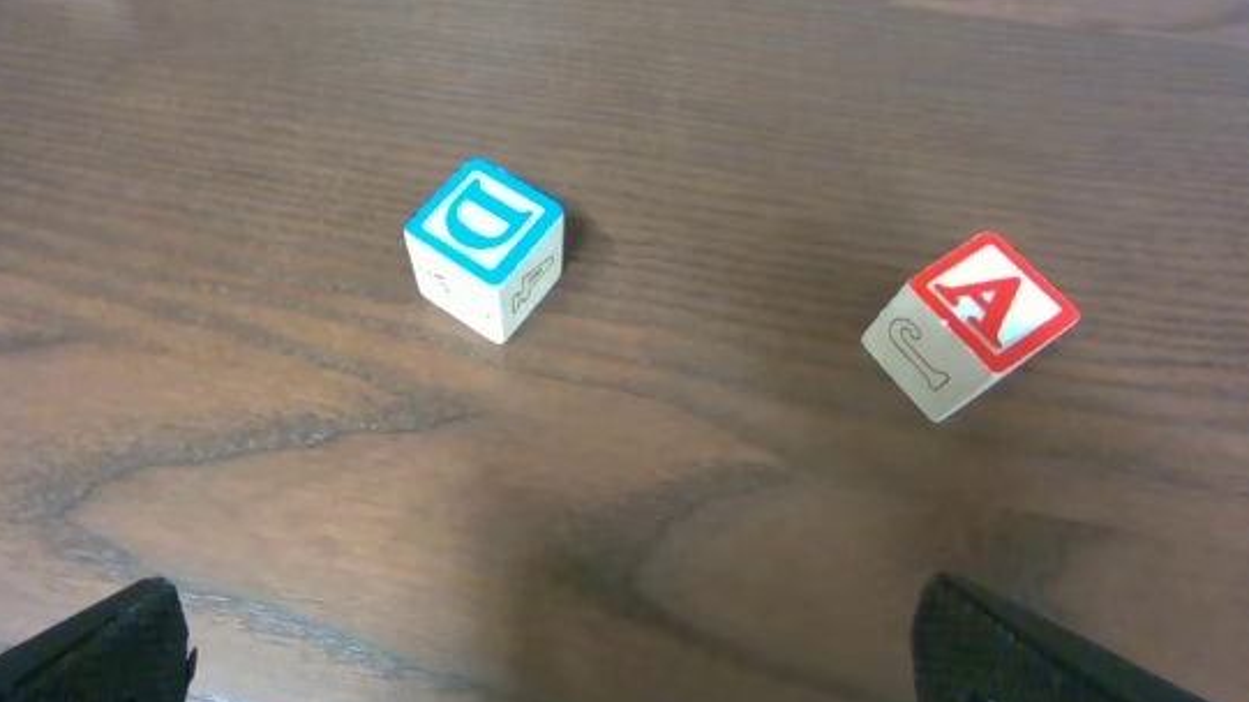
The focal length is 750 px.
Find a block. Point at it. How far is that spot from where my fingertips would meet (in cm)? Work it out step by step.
Where the fingertips would meet: pixel (536, 637), depth ≈ 9.5 cm
Block: pixel (977, 310), depth ≈ 17.2 cm
Ahead = object depth − fingertip depth = 17.2 − 9.5 = 7.7 cm
Right of the fingertips ≈ 10.2 cm
Down from the fingertips ≈ -4.7 cm
Distance = √(ahead² + right² + down²) = √(7.7² + 10.2² + (-4.7)²) = 13.6 cm
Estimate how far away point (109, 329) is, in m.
0.20
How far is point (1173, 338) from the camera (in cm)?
19.9
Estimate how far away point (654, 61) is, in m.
0.24
